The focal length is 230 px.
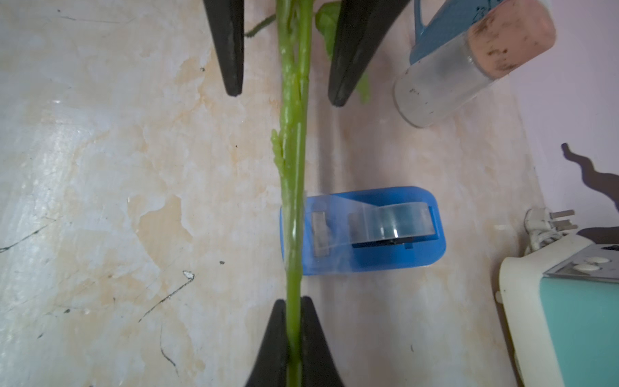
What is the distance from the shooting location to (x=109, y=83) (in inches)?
5.69

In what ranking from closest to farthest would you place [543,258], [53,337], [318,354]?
[318,354] < [53,337] < [543,258]

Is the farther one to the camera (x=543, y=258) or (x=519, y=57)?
(x=543, y=258)

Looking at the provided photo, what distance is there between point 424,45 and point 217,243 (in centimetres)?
29.8

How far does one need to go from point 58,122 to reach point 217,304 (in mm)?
145

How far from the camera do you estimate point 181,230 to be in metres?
0.15

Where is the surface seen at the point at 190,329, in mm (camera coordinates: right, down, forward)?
(-75, 79, 141)

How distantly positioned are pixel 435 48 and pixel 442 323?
0.873 ft

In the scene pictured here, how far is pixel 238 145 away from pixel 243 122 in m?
0.02

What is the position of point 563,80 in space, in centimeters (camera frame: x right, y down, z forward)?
(39.7, -16.6, 37.9)

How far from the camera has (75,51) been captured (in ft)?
0.46

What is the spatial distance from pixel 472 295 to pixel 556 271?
0.245ft

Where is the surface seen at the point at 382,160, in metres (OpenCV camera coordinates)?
(0.073, -0.032, 0.239)

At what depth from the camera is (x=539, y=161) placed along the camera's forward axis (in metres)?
0.40

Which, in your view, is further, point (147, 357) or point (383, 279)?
point (383, 279)

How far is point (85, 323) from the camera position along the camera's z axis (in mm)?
120

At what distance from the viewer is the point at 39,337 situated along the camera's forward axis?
0.11 metres

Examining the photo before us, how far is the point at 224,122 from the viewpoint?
0.574ft

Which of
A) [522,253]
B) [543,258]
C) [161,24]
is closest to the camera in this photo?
[161,24]

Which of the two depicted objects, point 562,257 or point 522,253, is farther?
point 522,253

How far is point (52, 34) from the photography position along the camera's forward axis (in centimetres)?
13.5

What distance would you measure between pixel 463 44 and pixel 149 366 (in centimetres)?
31.7

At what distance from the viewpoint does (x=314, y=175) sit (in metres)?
0.20
